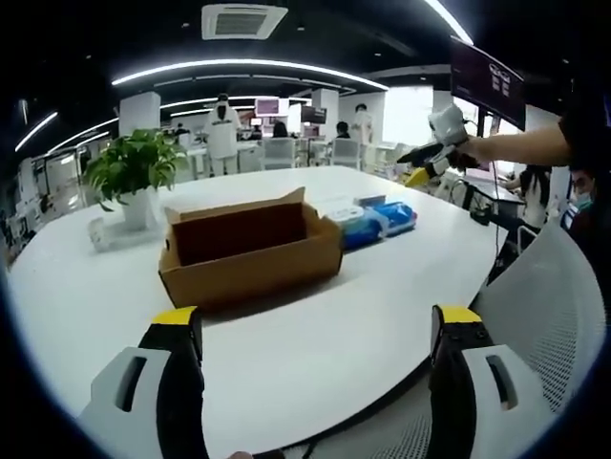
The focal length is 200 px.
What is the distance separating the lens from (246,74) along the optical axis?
13.708 ft

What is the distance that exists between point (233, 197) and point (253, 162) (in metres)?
2.583

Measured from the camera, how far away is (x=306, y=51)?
3307mm

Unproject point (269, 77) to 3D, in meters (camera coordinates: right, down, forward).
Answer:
(-1.250, -4.054, 4.567)

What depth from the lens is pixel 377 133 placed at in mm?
5664

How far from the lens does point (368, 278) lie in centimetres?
35.2

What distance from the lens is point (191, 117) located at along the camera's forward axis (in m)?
5.038

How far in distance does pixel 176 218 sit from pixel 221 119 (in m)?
2.554

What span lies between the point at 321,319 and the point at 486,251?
51.5cm

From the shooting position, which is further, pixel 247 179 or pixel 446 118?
pixel 247 179

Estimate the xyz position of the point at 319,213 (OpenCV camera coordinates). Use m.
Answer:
(0.016, -0.025, 0.615)

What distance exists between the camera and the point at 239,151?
290.4 centimetres

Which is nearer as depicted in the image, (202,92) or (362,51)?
(362,51)

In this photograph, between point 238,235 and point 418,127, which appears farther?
point 418,127

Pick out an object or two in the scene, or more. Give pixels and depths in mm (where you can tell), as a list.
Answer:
- darker blue pack [393,215]: 497 mm
- light blue wipes pack [358,228]: 435 mm
- white tabletop [315,344]: 229 mm
- shoe box [250,251]
- potted plant [134,172]

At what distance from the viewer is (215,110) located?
223.7 cm

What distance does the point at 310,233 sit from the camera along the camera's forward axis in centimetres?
43.8

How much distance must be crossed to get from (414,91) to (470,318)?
623.3cm
